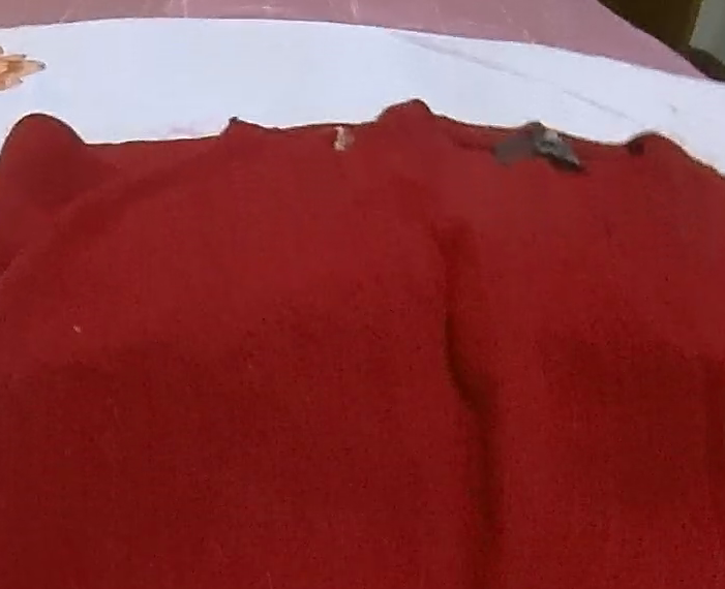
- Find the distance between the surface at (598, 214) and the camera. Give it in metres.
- 0.294 metres
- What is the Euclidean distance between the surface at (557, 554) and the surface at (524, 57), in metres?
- 0.379 metres
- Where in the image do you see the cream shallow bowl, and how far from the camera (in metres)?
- Not found
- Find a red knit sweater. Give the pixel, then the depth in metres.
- (430, 400), 0.183 metres
